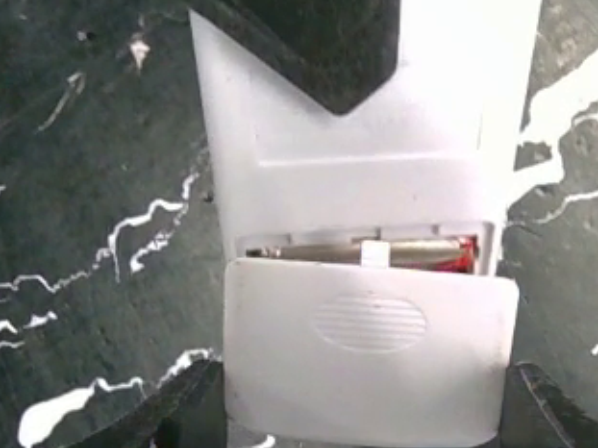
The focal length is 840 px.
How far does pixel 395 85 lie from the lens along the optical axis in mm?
129

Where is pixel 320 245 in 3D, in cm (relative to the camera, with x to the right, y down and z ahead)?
(0.4, 0.4, 14.1)

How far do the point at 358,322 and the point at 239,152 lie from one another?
0.112 ft

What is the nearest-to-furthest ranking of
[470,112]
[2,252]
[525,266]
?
[470,112], [525,266], [2,252]

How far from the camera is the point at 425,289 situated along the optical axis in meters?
0.137

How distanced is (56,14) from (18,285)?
6.8 centimetres

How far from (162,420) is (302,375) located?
37 millimetres

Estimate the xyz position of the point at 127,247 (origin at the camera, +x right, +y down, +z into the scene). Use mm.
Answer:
(-42, 6, 216)

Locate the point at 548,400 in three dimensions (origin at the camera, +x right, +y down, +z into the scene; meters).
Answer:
(0.036, 0.025, 0.115)

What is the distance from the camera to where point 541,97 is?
192 millimetres

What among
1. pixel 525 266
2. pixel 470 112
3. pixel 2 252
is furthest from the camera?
pixel 2 252

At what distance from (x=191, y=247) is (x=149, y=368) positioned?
1.35 inches

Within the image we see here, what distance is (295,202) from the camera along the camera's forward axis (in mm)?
138

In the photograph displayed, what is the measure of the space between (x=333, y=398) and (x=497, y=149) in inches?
2.01

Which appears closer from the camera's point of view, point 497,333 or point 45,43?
point 497,333

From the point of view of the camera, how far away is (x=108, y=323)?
0.220 meters

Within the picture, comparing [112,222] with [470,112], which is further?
[112,222]

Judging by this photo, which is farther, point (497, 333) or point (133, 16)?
point (133, 16)

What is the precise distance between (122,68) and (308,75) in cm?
9.8

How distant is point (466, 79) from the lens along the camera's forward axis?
0.129 meters

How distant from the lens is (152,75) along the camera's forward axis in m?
0.209

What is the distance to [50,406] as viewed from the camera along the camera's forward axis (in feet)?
0.743

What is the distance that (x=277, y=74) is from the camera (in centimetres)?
12.3
